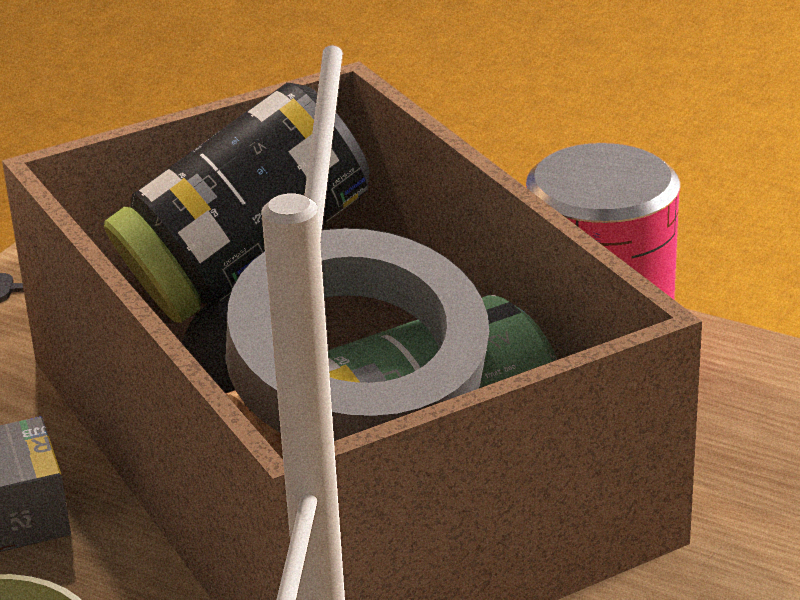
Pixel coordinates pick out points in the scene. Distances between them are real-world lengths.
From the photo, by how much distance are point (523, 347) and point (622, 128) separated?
71.21 inches

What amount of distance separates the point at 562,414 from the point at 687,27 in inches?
86.12

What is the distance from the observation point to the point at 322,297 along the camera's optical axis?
549 millimetres

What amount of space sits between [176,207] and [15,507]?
0.155 m

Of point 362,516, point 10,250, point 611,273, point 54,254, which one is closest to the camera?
point 362,516

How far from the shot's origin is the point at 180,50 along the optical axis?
290.2 cm

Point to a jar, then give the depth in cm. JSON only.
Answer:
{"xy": [224, 199], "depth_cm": 90.3}

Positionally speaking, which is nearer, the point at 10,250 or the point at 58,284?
the point at 58,284

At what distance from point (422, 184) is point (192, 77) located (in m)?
1.877

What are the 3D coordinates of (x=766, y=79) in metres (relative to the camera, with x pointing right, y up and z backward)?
(0.518, 0.312, -2.748)

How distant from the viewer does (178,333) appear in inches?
40.63

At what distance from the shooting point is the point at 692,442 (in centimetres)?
84.4

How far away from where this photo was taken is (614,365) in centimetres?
79.7

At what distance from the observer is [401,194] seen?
1.017 m

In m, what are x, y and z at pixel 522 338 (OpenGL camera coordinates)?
(0.055, -0.017, -0.868)

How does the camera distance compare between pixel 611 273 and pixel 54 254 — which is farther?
pixel 54 254

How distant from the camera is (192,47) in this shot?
9.546 feet

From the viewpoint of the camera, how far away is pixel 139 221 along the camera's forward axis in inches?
35.60
